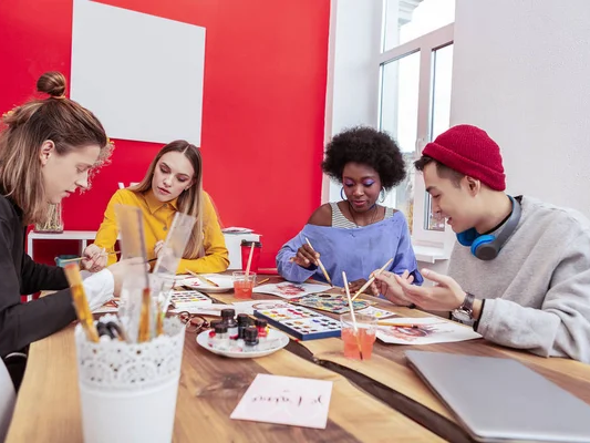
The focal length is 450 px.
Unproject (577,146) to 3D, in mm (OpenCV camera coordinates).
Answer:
(1321, -350, 2125)

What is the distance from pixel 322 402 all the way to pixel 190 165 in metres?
1.81

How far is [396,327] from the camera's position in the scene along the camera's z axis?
1233 mm

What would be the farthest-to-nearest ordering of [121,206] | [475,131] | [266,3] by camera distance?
[266,3] > [475,131] > [121,206]

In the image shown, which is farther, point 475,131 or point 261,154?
point 261,154

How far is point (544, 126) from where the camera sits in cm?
229

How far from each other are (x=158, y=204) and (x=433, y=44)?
224cm

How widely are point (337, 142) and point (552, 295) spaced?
162cm

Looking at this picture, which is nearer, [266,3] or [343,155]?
[343,155]

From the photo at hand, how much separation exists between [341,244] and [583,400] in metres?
1.44

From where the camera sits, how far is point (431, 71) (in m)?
3.28

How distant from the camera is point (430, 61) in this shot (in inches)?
129

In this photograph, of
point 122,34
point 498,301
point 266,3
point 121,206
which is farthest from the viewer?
point 266,3

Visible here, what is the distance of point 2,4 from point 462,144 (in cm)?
276

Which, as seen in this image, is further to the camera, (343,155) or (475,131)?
(343,155)

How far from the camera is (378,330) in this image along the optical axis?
117 centimetres

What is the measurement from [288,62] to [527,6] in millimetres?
1783

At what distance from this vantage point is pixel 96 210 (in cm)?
291

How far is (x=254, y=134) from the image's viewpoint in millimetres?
3492

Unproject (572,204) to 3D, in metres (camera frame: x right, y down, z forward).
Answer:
(1.31, -0.08, 2.14)

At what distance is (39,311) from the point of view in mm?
1015

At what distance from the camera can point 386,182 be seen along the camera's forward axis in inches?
101

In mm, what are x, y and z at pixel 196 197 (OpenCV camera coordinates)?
(-528, -127, 2413)
